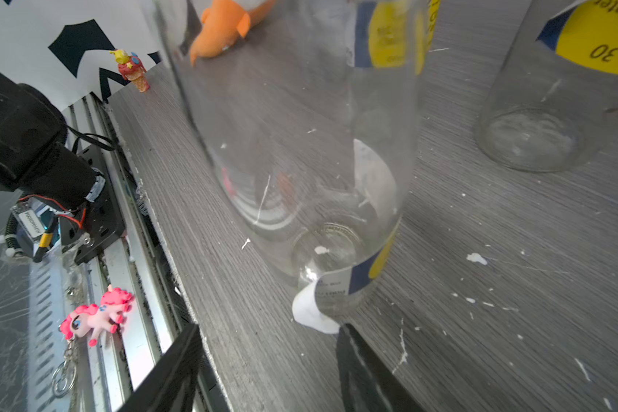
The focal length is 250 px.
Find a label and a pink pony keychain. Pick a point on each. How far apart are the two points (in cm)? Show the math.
Label: at (28, 218), depth ≈ 29.2 cm
Pink pony keychain: at (89, 316), depth ≈ 21.6 cm
Difference across the image ≈ 14.8 cm
Depth difference = 29.2 - 21.6 = 7.6 cm
Straight-line distance = sqrt(difference across the image^2 + depth difference^2) = sqrt(14.8^2 + 7.6^2) = 16.6 cm
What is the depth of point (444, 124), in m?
0.229
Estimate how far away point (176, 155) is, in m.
0.327
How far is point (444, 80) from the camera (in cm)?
25.7
